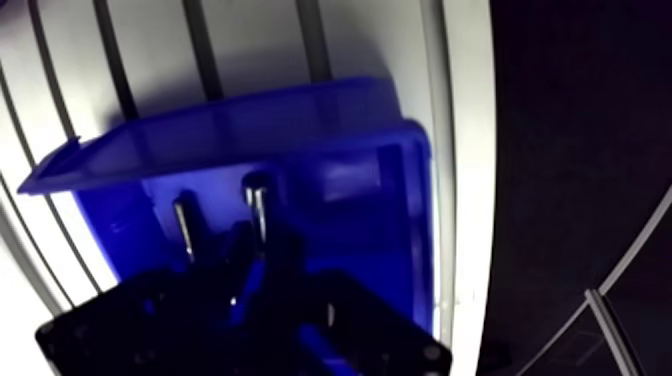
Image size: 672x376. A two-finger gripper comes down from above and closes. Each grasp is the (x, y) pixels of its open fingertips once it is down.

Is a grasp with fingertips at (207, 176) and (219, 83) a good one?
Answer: Yes

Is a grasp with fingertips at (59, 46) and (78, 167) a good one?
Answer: No

